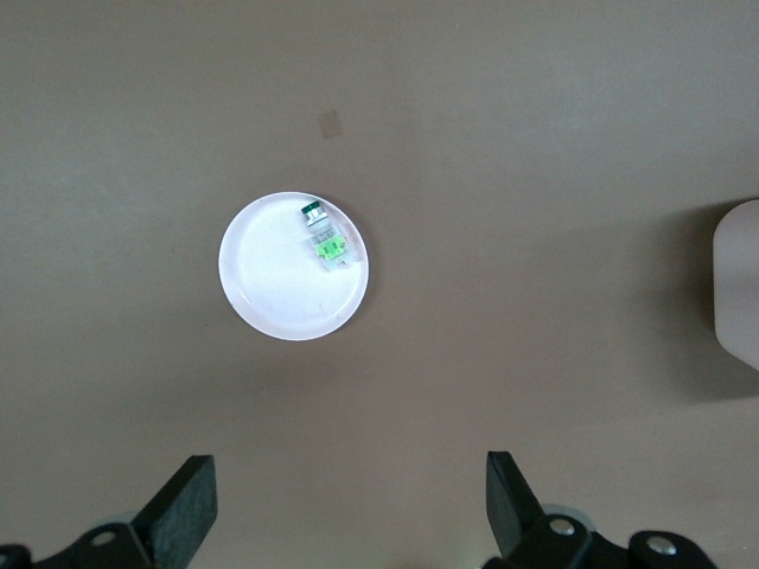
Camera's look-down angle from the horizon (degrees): 79°
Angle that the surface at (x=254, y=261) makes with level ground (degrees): 2°
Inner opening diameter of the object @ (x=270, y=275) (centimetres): 17 centimeters
